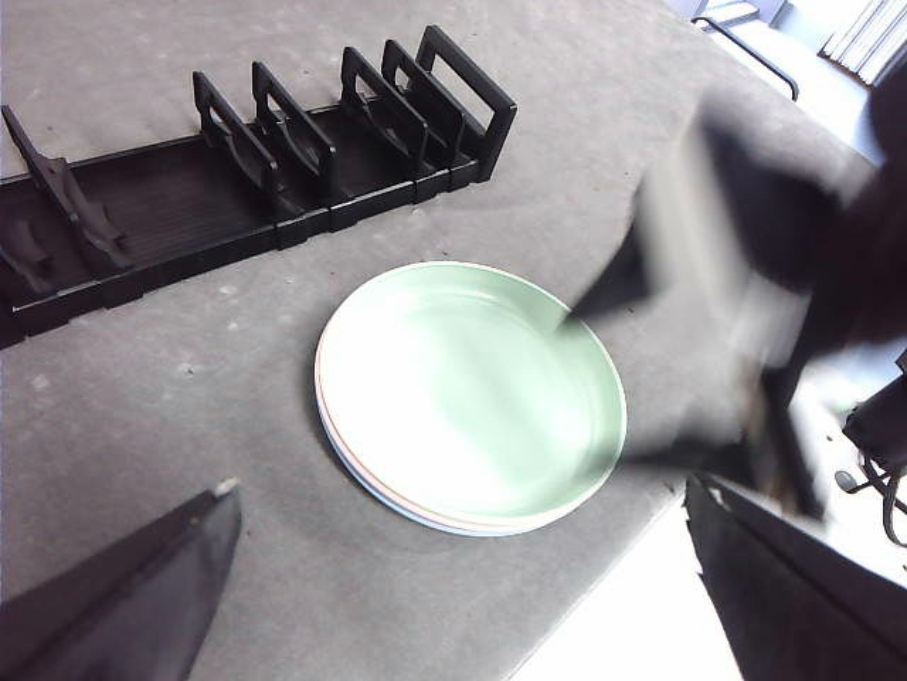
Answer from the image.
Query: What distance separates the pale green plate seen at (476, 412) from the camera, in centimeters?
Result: I'd estimate 44.1cm.
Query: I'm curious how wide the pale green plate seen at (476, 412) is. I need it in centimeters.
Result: Around 20.0cm across.
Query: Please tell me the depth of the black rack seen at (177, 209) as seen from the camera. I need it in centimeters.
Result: Approximately 47.0cm.
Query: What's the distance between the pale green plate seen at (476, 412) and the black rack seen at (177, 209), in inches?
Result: Looks like 10.3in.
